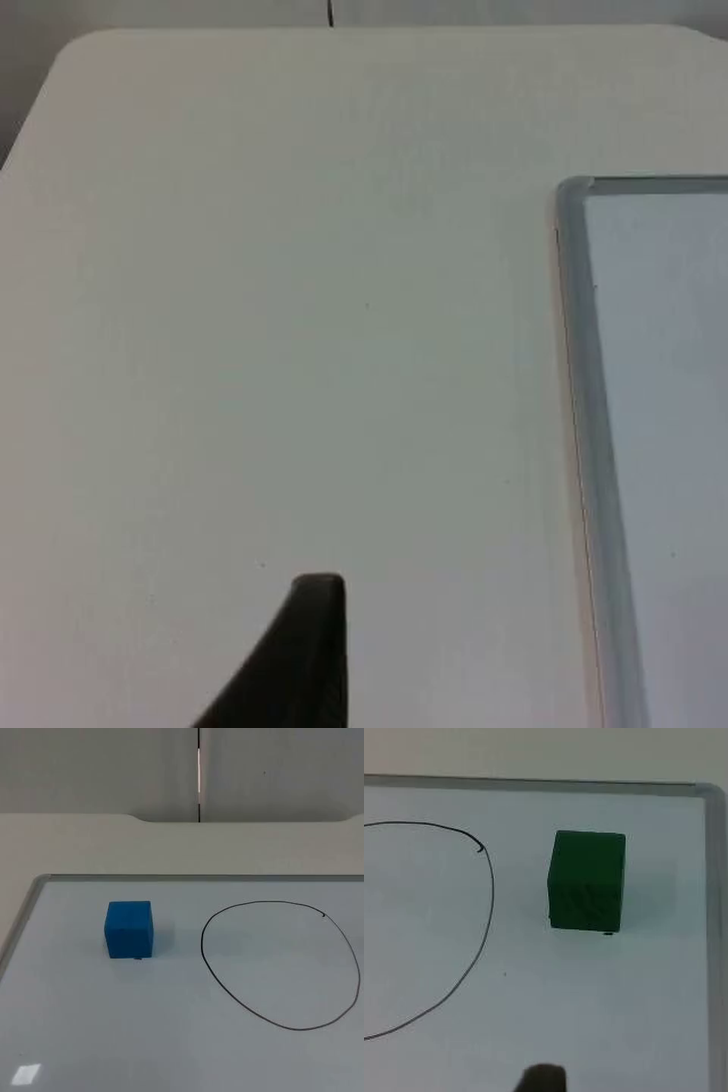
The green cube at column 587, row 879 appears at a camera distance of 0.451 m.
The distance between the lens and pixel column 657, row 785 is 0.587 m.
The distance from the camera to pixel column 529, row 1047 is 0.426 m.
Pixel column 595, row 992 has a depth from the camera of 0.450 m.
Weighing pixel column 696, row 940 against pixel column 538, row 742 for camera distance, the nearer is pixel column 696, row 940.
A straight line from the green cube at column 587, row 879 to pixel column 657, row 785 would be 0.175 m long.
The real-world distance between pixel column 538, row 742 and pixel column 531, row 765 is approximately 0.036 m.
From the look of it, pixel column 537, row 745 is 0.645 m from the camera.
